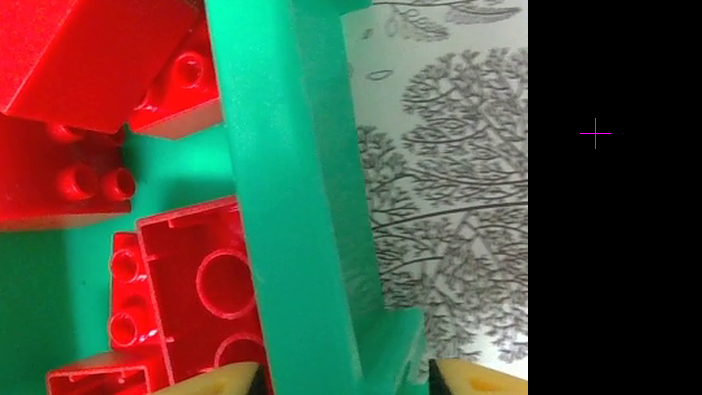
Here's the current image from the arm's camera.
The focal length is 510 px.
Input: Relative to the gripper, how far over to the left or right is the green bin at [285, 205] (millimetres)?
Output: left by 8 mm
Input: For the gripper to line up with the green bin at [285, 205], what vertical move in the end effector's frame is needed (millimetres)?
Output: up by 42 mm
